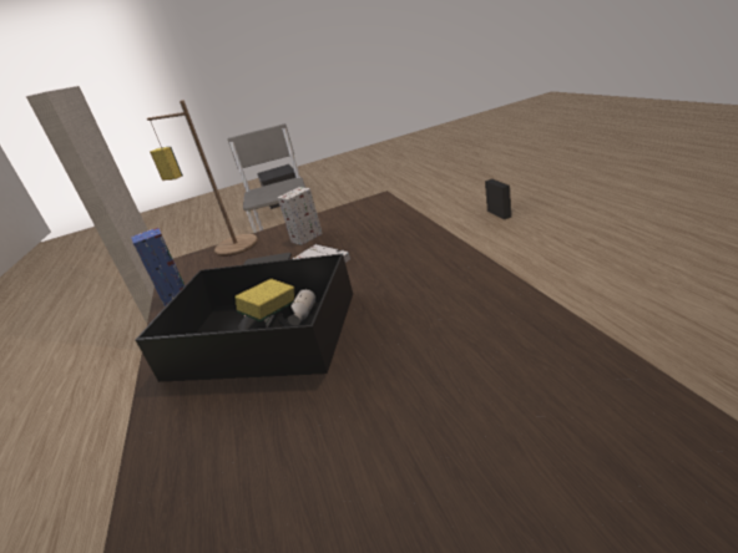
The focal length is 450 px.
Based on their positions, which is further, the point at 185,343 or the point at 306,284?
the point at 306,284

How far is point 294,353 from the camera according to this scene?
0.901 metres

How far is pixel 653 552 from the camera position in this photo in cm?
52.8

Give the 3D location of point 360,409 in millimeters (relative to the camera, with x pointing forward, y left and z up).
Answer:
(814, 15, -239)

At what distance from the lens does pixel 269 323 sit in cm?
112.3

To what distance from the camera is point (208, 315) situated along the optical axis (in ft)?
3.987

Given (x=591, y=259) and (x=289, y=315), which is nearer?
(x=289, y=315)

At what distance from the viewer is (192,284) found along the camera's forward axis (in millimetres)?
1159

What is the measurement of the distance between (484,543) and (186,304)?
0.860 m

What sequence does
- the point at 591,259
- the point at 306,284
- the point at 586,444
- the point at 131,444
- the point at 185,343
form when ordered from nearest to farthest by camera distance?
the point at 586,444 → the point at 131,444 → the point at 185,343 → the point at 306,284 → the point at 591,259

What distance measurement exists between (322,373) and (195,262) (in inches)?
34.42

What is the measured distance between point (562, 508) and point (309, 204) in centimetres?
115.1

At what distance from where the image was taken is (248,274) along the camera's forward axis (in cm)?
118.4

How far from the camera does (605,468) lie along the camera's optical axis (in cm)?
62.7

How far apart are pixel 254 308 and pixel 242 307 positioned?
0.129 feet

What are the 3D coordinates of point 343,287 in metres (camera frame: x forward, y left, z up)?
(1.089, 0.062, -0.026)

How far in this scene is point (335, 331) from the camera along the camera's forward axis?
0.997 m
